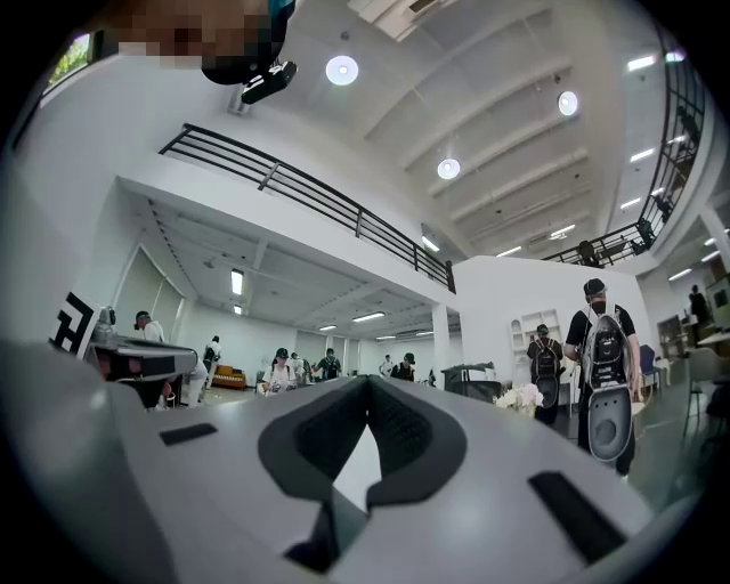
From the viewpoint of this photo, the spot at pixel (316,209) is 235.9 centimetres away.
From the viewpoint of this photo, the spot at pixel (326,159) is 313.8 centimetres away.
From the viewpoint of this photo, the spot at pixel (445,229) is 553.1 centimetres away.
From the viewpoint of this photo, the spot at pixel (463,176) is 477.1 centimetres away.
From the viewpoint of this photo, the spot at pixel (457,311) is 416.9 centimetres away.
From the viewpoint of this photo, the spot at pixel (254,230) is 168.8 centimetres away.
